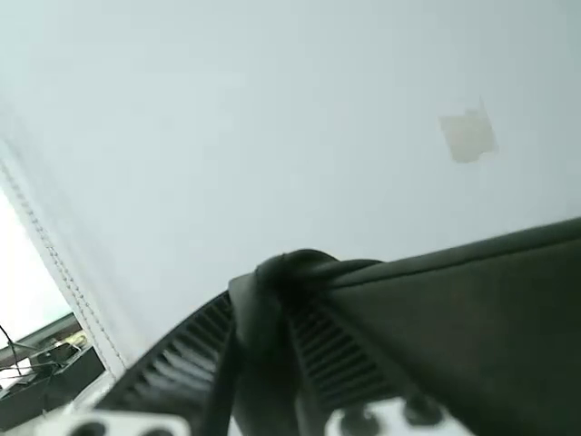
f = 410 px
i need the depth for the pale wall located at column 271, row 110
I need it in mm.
575 millimetres.
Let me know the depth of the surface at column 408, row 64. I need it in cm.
57.5 centimetres.
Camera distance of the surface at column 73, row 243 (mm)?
588 millimetres.
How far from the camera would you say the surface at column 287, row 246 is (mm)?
592 millimetres.
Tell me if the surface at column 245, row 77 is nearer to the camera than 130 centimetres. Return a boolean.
True
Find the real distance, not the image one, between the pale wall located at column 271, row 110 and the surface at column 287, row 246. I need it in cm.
19.4 centimetres.
